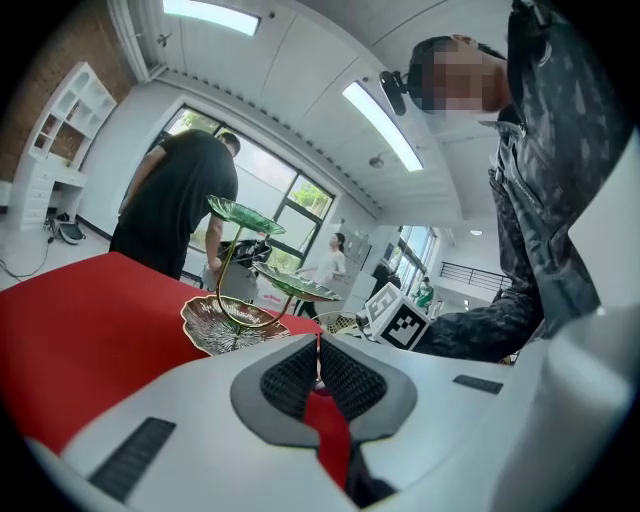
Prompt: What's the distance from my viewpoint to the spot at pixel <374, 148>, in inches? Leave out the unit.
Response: 74

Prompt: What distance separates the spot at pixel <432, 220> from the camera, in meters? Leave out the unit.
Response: 2.41

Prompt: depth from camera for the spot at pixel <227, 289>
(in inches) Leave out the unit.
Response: 43

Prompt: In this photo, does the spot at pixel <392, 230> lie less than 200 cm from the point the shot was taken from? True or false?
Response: false

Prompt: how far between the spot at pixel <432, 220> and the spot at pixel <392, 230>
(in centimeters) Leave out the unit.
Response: 159

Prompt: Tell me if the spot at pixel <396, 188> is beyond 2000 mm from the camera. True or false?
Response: true

